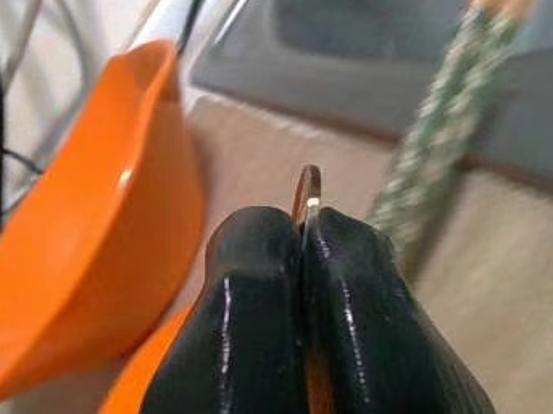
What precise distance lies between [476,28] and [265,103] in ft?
0.549

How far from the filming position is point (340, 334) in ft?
0.227

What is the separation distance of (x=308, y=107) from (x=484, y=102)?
0.370 ft

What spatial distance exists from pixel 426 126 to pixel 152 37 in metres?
0.381

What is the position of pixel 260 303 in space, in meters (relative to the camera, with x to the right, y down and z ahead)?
(-0.002, 0.011, 0.072)

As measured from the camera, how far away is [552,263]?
12.3 centimetres

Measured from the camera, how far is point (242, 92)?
1.121ft

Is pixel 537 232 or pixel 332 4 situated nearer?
pixel 537 232

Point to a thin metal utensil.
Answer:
(305,187)

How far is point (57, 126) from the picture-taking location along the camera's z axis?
493mm

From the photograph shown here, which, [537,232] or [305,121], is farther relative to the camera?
[305,121]

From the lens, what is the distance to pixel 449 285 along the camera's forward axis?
0.142 m

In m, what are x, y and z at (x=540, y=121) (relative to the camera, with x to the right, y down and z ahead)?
(0.058, -0.019, 0.145)

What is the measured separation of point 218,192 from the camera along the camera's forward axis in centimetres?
29.0

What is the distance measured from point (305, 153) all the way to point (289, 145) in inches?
0.63

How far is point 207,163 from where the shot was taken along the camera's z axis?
1.057 feet

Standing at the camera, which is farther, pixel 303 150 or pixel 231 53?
pixel 231 53

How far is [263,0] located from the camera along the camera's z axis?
1.334ft
